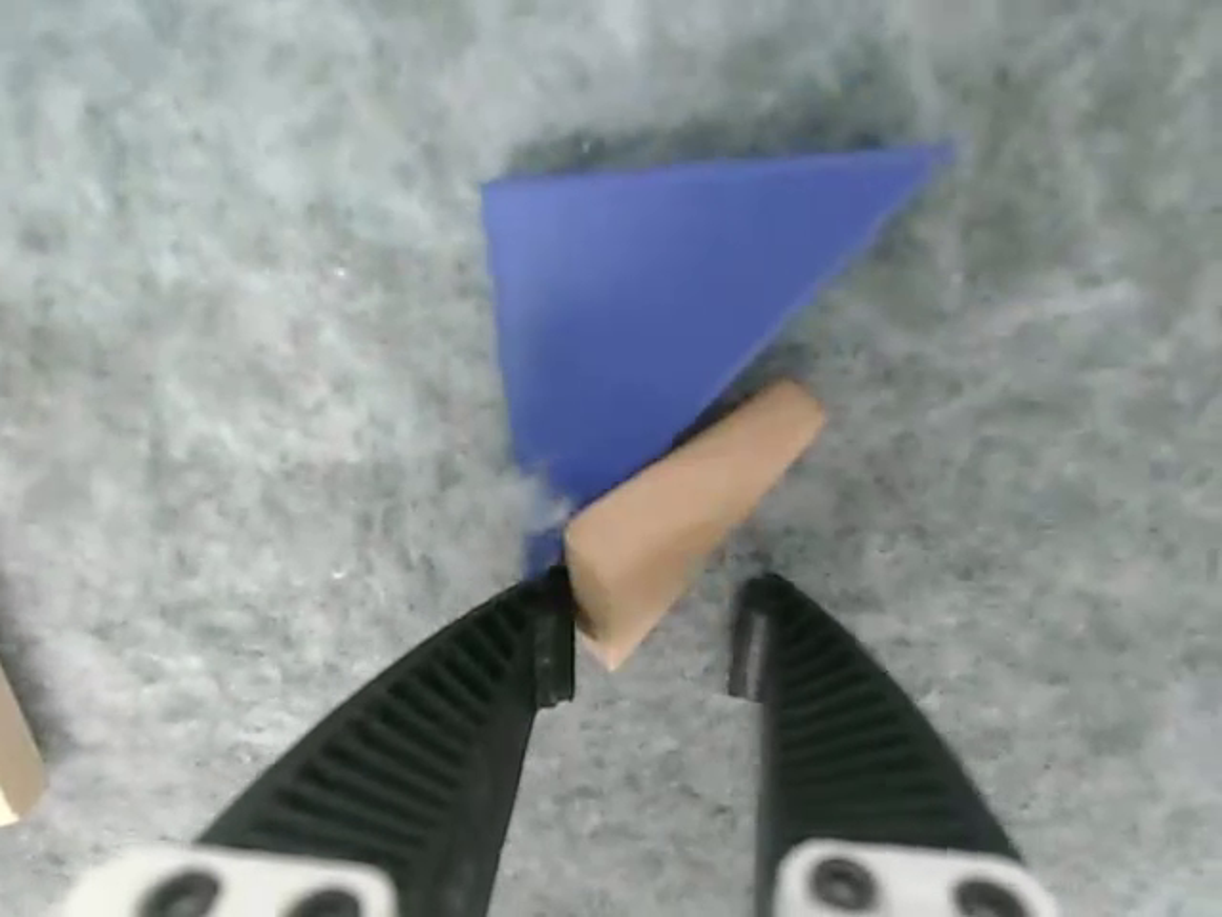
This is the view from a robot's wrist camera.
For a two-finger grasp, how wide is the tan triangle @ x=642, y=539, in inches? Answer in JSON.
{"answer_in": 0.5}

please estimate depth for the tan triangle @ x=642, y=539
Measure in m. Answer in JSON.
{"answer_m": 0.107}

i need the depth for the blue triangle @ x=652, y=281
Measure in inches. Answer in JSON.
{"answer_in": 3.7}

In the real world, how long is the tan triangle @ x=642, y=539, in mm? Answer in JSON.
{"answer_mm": 40}

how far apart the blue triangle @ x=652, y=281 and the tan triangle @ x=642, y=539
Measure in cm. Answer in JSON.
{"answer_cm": 3.2}

